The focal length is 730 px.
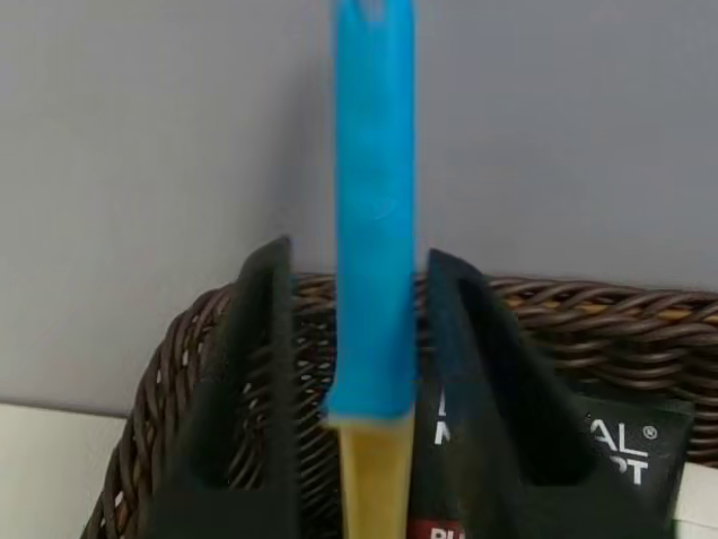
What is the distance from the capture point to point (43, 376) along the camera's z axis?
0.291m

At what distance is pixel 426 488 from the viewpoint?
19.2 centimetres

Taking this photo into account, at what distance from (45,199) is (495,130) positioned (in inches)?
5.15

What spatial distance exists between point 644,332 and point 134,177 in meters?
0.141

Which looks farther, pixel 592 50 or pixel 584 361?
pixel 584 361

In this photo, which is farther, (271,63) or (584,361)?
(584,361)

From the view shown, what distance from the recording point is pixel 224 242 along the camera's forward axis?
0.704 feet

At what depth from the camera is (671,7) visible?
5.74 inches

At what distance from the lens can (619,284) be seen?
0.671 feet

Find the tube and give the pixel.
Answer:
(594, 453)

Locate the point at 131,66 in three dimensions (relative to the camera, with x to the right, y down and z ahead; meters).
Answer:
(-0.055, -0.049, 0.171)

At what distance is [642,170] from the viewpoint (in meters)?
0.176

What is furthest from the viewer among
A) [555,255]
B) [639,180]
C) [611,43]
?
[555,255]

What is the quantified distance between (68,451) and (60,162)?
15.2 centimetres

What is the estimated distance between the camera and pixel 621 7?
0.147 metres

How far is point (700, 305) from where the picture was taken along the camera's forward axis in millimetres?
197

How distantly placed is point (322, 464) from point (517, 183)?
0.114m

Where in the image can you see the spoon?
(376, 249)

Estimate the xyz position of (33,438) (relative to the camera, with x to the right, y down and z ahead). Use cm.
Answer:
(-14.1, 7.3, 30.2)
